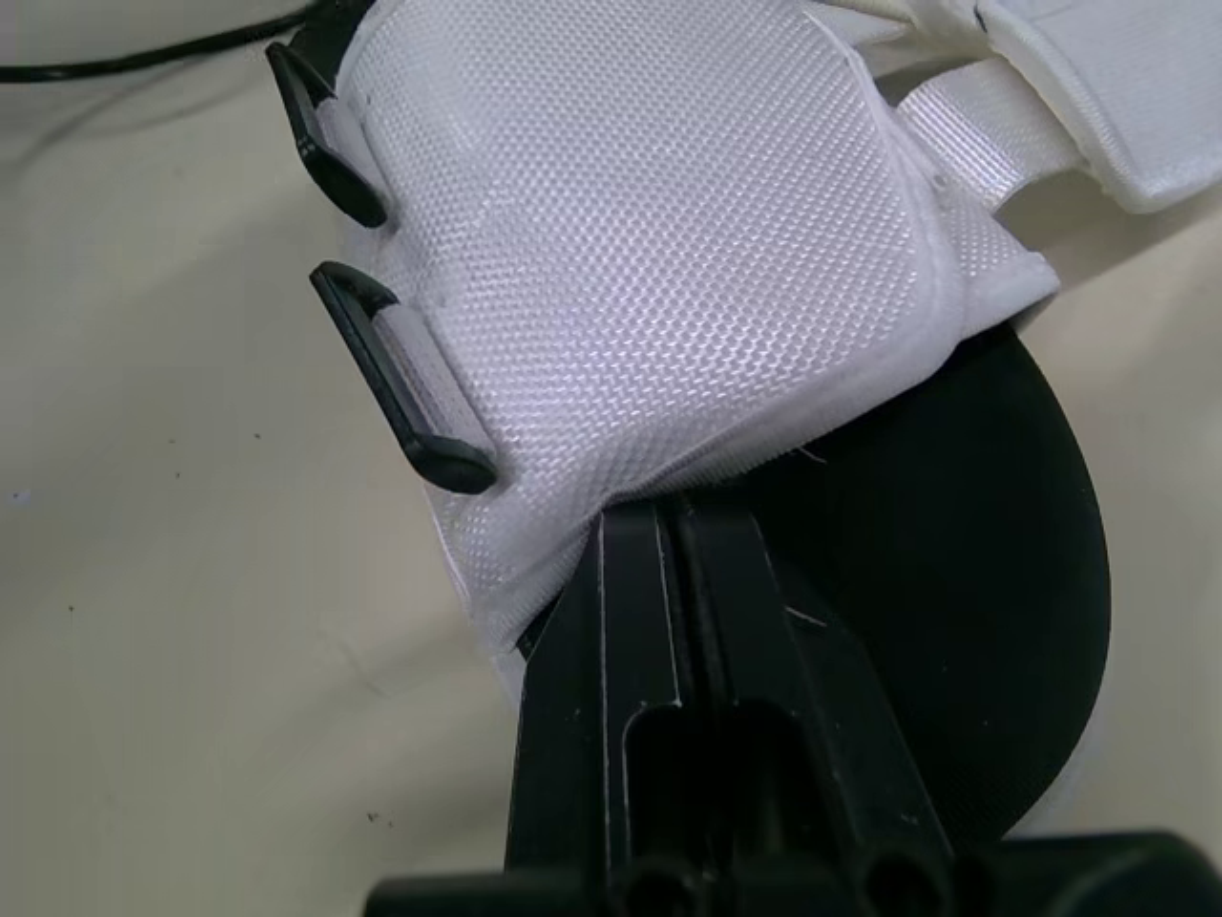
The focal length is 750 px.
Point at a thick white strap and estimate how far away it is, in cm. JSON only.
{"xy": [978, 113], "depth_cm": 10.9}
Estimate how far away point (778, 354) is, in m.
0.089
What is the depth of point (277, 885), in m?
0.096
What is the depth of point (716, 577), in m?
0.073
